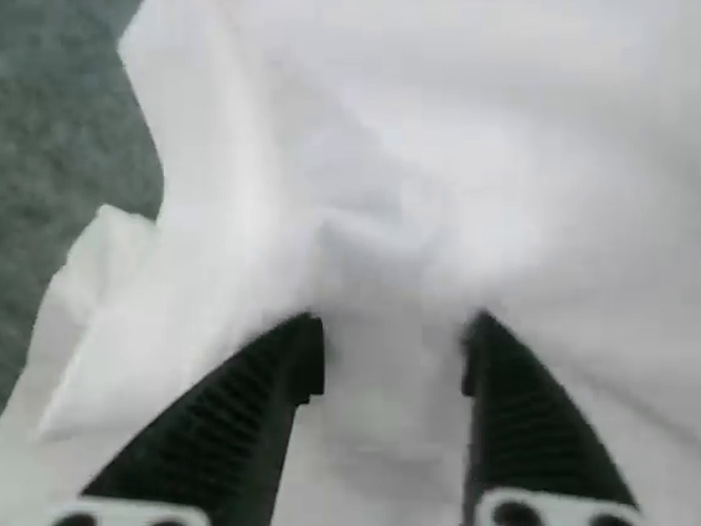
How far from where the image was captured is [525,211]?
126 millimetres

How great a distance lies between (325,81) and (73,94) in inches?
2.16

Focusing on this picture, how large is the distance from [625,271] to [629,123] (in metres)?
0.03

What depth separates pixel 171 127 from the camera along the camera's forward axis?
0.12 m

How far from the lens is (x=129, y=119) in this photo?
125mm

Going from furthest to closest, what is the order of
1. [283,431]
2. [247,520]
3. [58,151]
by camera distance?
[58,151] → [283,431] → [247,520]

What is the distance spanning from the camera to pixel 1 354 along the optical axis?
15.2 centimetres

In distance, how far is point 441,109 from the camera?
0.397ft

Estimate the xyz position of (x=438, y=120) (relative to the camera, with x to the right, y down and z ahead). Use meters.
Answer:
(0.019, -0.031, 0.122)

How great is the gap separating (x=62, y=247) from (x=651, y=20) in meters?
0.14

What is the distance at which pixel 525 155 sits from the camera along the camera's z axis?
4.85 inches

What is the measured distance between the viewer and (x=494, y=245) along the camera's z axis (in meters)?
0.13

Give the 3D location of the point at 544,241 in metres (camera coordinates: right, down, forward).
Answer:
(0.043, -0.005, 0.126)

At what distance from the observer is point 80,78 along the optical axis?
0.12 metres

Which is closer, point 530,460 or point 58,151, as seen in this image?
point 530,460

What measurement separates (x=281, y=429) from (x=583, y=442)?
52 millimetres

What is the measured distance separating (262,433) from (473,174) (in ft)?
0.23

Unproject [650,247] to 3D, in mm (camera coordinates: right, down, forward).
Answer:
(68, -4, 128)

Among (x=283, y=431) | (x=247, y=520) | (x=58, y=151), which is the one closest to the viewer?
(x=247, y=520)

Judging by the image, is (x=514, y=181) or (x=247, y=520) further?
(x=514, y=181)

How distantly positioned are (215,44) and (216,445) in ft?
0.26

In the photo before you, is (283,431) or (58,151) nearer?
(283,431)

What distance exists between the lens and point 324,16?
0.12 metres
